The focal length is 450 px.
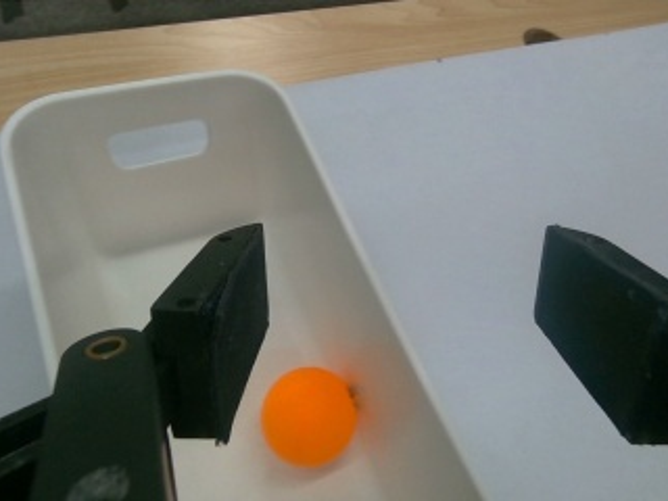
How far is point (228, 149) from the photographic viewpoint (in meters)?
0.21

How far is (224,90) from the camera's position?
18.8cm

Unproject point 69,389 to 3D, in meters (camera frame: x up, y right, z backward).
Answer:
(-0.019, -0.035, -0.062)

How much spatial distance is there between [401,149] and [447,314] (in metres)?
0.12

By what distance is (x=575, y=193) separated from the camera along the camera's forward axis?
0.32 metres

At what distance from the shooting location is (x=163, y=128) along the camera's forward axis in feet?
0.96

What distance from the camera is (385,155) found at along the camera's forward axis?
31.0 cm

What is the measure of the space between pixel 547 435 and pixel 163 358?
0.23 meters

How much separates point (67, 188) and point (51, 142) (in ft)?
0.09

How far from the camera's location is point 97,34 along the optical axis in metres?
0.34

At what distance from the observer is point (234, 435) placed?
210mm

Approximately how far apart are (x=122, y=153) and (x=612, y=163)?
1.151 ft

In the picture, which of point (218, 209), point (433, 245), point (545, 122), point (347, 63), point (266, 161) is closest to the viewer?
point (266, 161)

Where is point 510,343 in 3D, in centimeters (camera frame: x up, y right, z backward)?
(-5.3, 10.1, -25.5)

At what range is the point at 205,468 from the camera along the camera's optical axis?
20.2 cm

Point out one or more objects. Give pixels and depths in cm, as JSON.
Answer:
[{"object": "orange ball", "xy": [309, 414], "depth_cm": 19.2}]

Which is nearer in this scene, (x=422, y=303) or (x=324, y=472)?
(x=324, y=472)

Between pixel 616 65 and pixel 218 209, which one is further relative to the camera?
pixel 616 65
